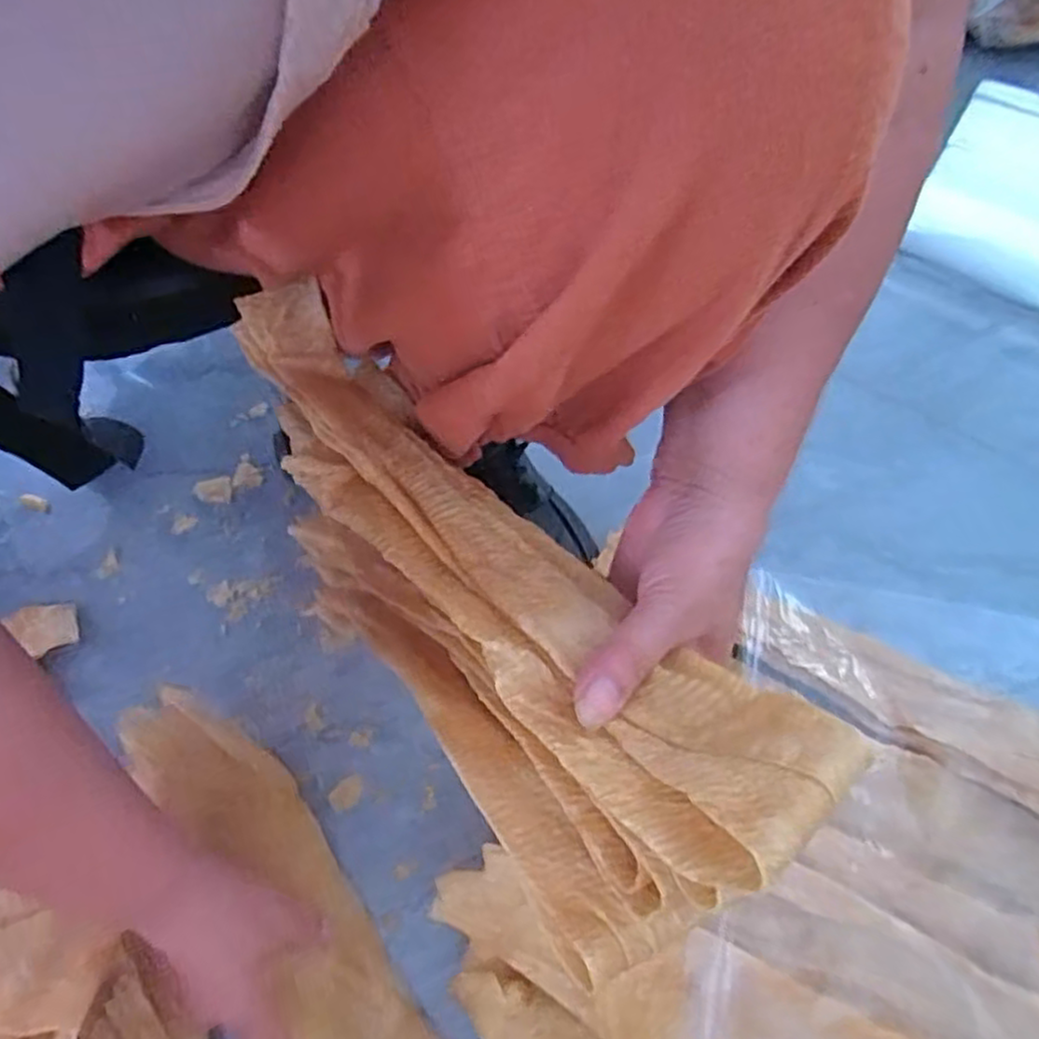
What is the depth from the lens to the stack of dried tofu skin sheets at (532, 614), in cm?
33.4
